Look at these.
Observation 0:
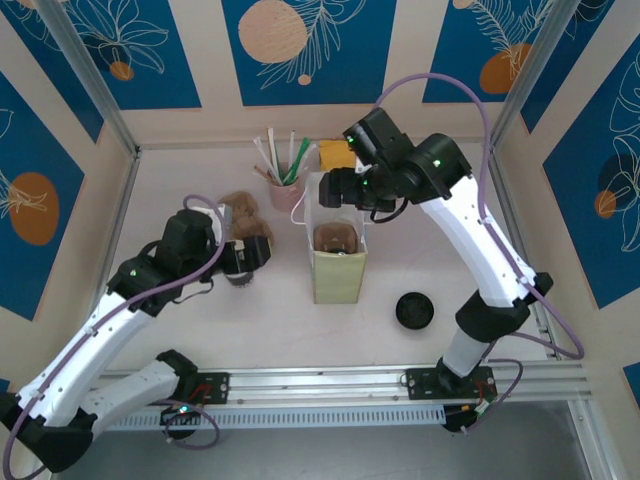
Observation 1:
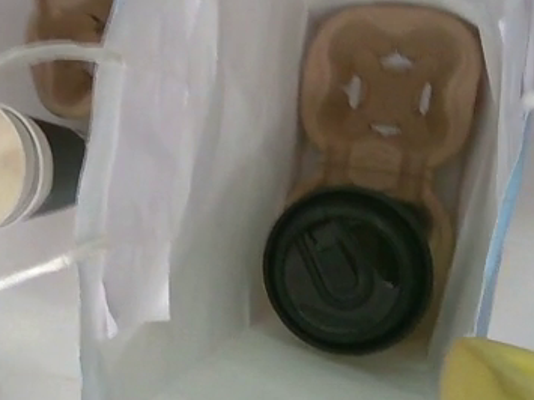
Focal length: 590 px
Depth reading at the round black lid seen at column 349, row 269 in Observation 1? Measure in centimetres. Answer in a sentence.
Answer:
The image puts the round black lid seen at column 349, row 269 in Observation 1 at a depth of 30.1 centimeters.
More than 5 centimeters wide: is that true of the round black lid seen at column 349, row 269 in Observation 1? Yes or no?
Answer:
Yes
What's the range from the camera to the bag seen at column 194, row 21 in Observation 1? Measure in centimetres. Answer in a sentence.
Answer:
The bag seen at column 194, row 21 in Observation 1 sits 24.3 centimeters from the camera.
